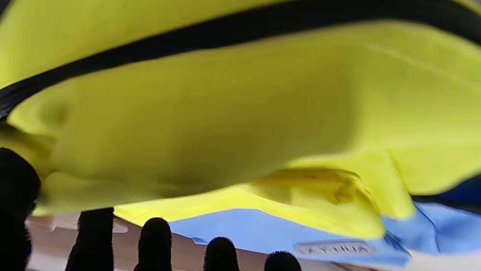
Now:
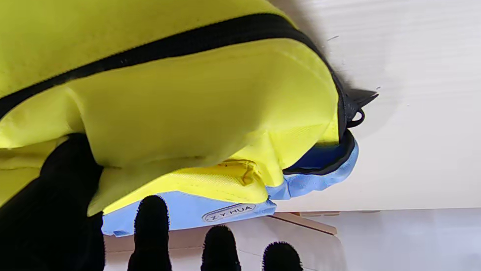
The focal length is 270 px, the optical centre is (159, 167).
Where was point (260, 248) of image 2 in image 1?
out of view
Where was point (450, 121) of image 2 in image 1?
out of view
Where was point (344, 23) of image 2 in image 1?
out of view
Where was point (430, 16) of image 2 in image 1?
out of view
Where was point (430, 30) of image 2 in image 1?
out of view
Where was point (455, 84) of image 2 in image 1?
out of view
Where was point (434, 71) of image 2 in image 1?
out of view
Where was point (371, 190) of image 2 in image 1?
out of view
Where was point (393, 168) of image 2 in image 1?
out of view
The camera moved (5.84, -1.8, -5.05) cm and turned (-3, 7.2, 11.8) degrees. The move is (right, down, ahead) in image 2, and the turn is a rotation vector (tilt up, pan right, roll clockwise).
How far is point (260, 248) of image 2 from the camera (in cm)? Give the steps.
Same point in image 1: out of view, so can't triangulate
Depth by eye ~ 60.8 cm
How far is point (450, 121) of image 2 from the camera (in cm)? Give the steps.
Same point in image 1: out of view, so can't triangulate
Depth by eye ~ 22.4 cm
